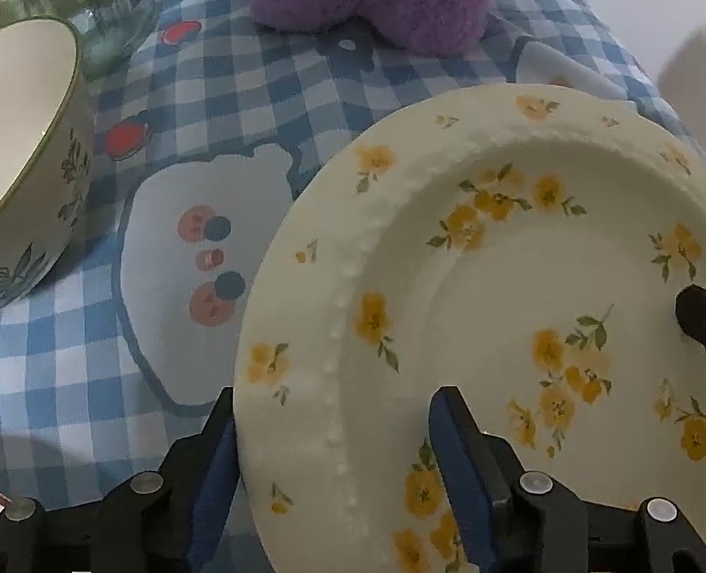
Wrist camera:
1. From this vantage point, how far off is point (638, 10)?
12.7 in
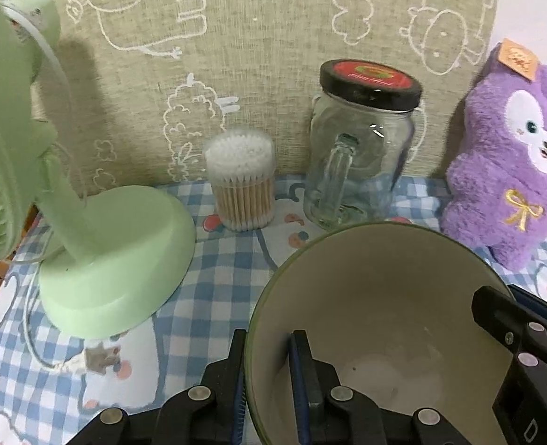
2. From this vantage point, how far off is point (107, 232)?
9.3 in
